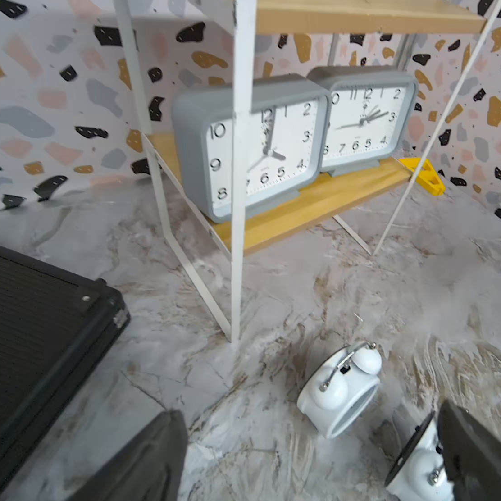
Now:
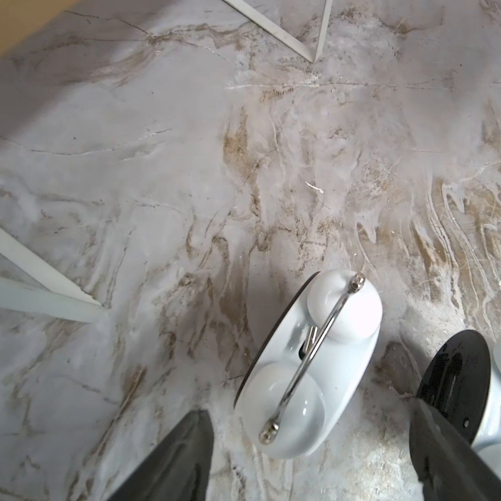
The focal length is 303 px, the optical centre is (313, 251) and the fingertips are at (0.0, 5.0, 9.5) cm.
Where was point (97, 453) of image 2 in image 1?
[212, 409]
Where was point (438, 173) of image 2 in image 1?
[434, 334]
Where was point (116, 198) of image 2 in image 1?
[257, 289]
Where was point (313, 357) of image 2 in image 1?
[347, 371]
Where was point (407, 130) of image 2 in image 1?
[419, 304]
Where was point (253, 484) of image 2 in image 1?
[285, 467]
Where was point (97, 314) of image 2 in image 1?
[233, 340]
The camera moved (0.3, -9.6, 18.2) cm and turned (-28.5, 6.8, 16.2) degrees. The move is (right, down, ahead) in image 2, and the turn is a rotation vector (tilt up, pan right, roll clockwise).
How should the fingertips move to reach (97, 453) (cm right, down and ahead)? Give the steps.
Match in image 1: (212, 409)
Lens distortion: small
Without the rotation = (212, 409) rotated by (28.5, -6.8, -16.2) degrees = (211, 274)
Shift in y = 274 - 453 = -179 px
Pixels from centre = 274 - 251 = 23 px
Depth = (focal length × move down - pixels from centre × move ahead) / shift = (303 × (-9.6) - 23 × 18.2) / (-179) = (-2908.8 - 418.6) / (-179) = -3327.4 / (-179) = 18.6 cm
Right of the camera ≈ -13.2 cm
Down from the camera ≈ 11.6 cm
Offset = (right, down, depth) - fingertips = (-13.2, 11.6, 18.6) - (0.0, 5.0, 9.5) = (-13.2, 6.6, 9.1) cm
Would the fingertips close on that exact spot? no
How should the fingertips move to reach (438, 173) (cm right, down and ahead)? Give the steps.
Match in image 1: (434, 334)
Lens distortion: small
Without the rotation = (434, 334) rotated by (28.5, -6.8, -16.2) degrees = (392, 150)
Shift in x = 392 - 438 = -46 px
Pixels from centre = 392 - 313 = 79 px
Depth = (focal length × move right - pixels from centre × move ahead) / shift = (303 × 0.3 - 79 × 18.2) / (-46) = (90.9 - 1437.8) / (-46) = -1346.9 / (-46) = 29.3 cm
Right of the camera ≈ 12.2 cm
Down from the camera ≈ -7.0 cm
Offset = (right, down, depth) - fingertips = (12.2, -7.0, 29.3) - (0.0, 5.0, 9.5) = (12.2, -12.0, 19.8) cm
Would the fingertips close on that exact spot? no
